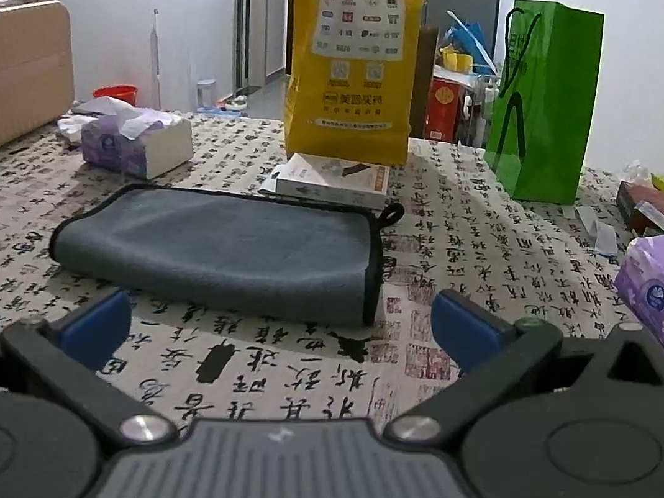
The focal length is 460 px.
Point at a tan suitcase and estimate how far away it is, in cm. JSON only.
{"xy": [3, 62], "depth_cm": 61.7}
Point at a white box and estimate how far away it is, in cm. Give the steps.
Position in the image: (307, 177)
Endpoints: (278, 172), (387, 188)
Size in the image = sqrt((387 - 278)**2 + (188 - 172)**2) = 110 px
Actual size ~ 13.0 cm
Distance from the camera = focal length * actual size / size in the image = 460 * 13.0 / 110 = 54.4 cm
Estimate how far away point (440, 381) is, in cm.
28.6
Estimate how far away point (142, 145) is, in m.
0.550
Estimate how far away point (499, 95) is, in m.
0.616
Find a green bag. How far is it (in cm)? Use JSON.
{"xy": [541, 115], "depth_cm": 51.2}
